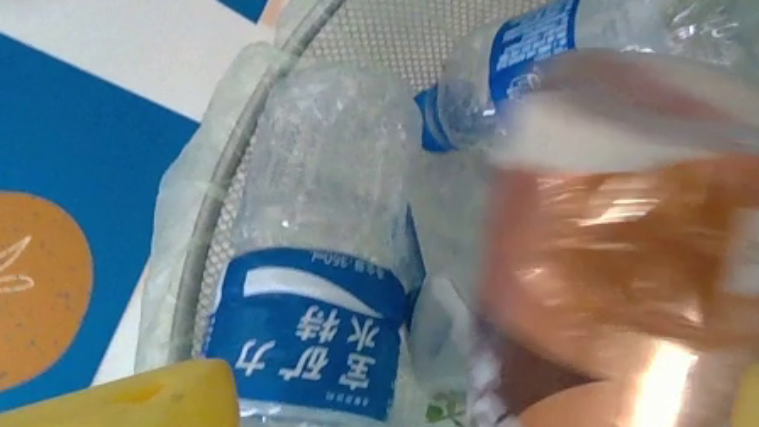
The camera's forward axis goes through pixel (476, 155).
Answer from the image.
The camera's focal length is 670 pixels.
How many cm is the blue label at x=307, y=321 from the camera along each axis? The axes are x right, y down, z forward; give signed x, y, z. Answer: [-5.0, 4.9, 19.6]
